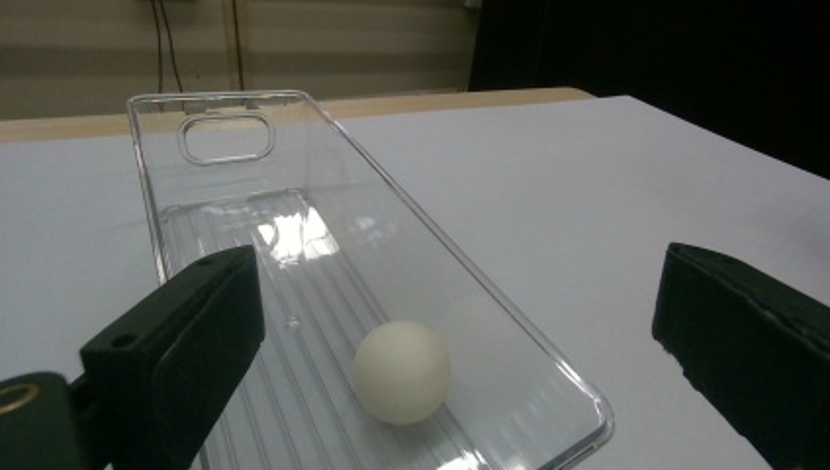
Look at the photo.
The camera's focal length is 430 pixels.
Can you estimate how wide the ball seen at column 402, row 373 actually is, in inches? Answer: Looks like 1.6 in.
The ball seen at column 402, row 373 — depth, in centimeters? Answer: It's roughly 16.4 cm from the lens.
